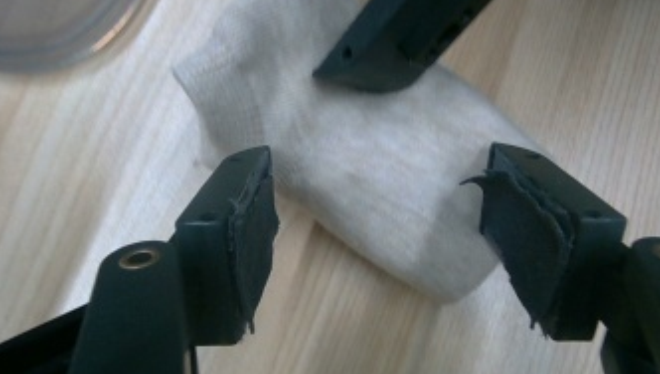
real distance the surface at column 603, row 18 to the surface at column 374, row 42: 9.6 centimetres
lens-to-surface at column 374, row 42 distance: 9.3 centimetres
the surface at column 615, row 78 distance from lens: 13.4 centimetres
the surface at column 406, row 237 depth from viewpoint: 10.9 centimetres
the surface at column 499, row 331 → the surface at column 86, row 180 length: 12.8 centimetres
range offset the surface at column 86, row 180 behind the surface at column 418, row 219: 2.5 centimetres
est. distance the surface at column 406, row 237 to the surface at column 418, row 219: 0.6 centimetres
